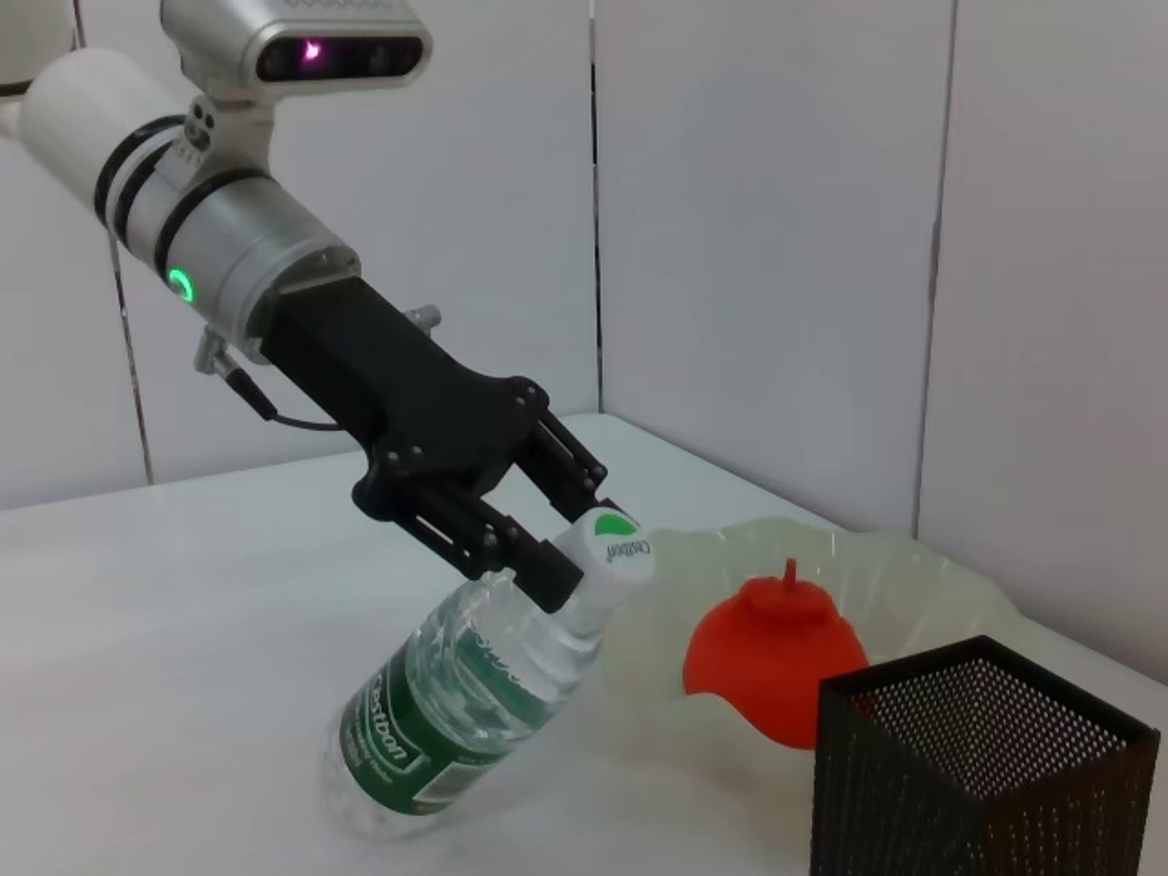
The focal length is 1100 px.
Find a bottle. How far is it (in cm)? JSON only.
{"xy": [493, 665], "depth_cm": 39.1}
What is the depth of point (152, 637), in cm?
63.2
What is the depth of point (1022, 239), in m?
0.604
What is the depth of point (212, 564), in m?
0.728
